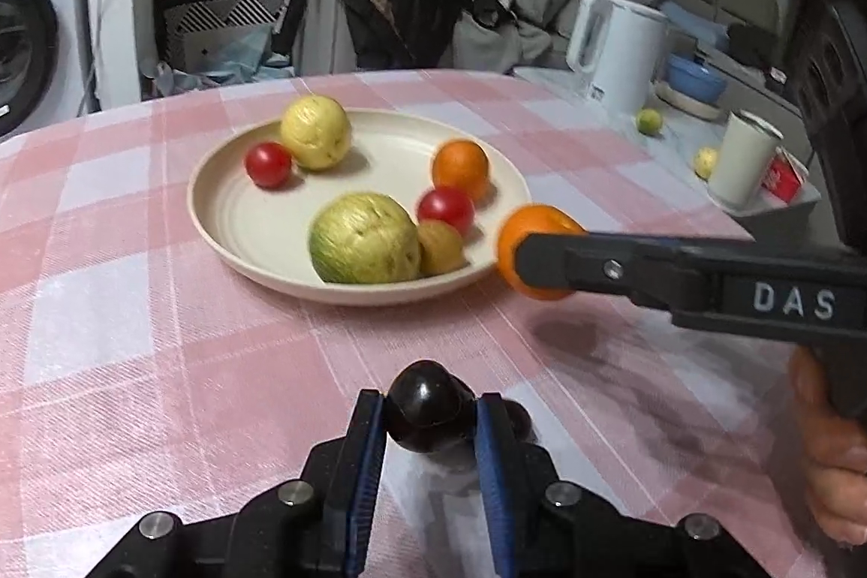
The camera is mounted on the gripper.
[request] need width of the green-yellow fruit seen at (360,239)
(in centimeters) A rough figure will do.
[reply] Approx. 5 centimeters.
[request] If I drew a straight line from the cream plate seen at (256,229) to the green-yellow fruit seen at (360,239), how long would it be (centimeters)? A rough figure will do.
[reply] Approx. 9 centimeters.
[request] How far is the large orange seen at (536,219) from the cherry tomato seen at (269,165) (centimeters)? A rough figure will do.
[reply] Approx. 17 centimeters.
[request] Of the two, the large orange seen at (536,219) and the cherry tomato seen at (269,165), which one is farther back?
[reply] The cherry tomato.
